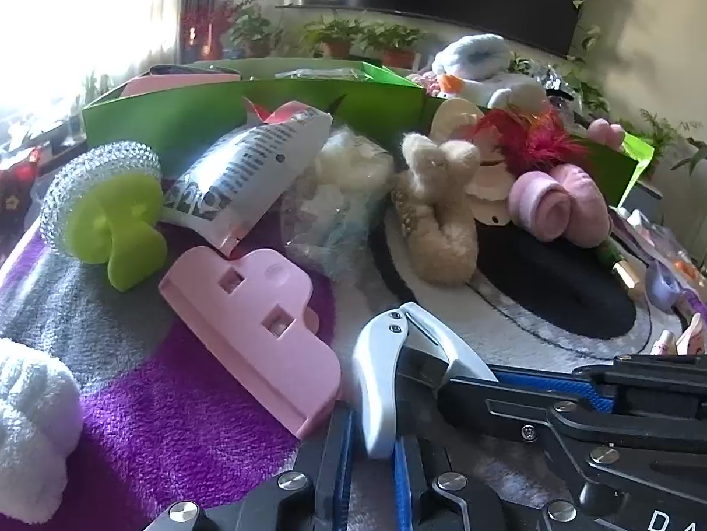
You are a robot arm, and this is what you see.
**How far is the beige plush at pixel <430, 201> from where the picture was taken in mm?**
Somewhere near 194 millimetres.

**How far is the green-handled scrubber at pixel <100, 211> from where the picture was taken in mm?**
Somewhere near 123 millimetres.

**How far is the pink clip at pixel <246, 308> from where the picture was taken in mm?**
Somewhere near 131 millimetres.

**how wide the pink clip at pixel <246, 308> is in mm?**
Approximately 46 millimetres.

